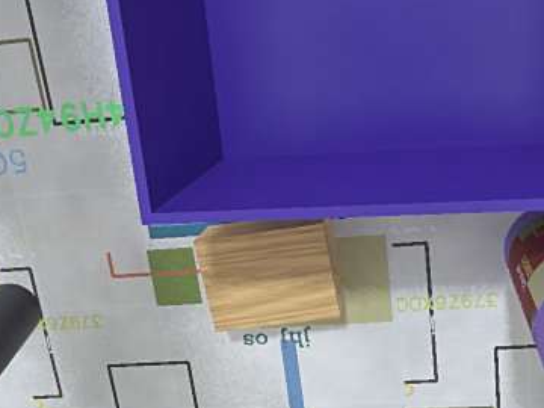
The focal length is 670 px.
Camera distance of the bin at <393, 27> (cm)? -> 26.7 cm
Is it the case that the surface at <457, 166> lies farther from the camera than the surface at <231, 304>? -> no
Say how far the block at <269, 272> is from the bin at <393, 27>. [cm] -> 11.3 cm
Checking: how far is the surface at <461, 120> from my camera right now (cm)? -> 27.1 cm
